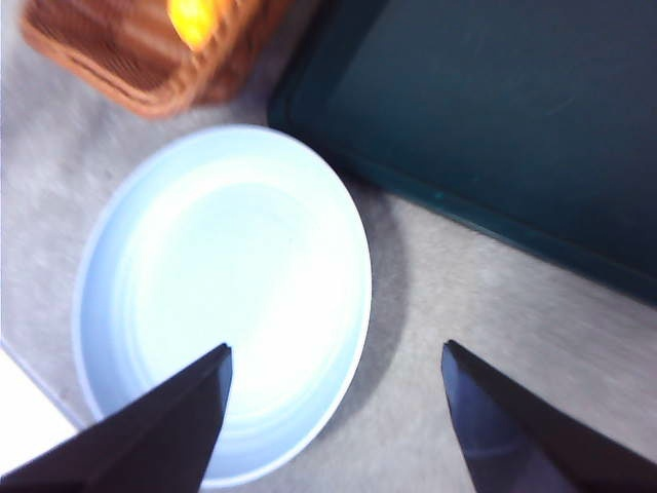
Relative to the camera, the surface at column 53, row 33 is deeper than the surface at column 452, row 346 by 7.8 in.
Seen from the camera, of the surface at column 183, row 288 and the surface at column 354, row 399 the further one is the surface at column 183, row 288.
The surface at column 480, row 238 has a depth from the camera of 9.1 in.
The depth at the surface at column 543, row 249 is 8.5 in.
The surface at column 448, row 318 is at a depth of 9.1 in.
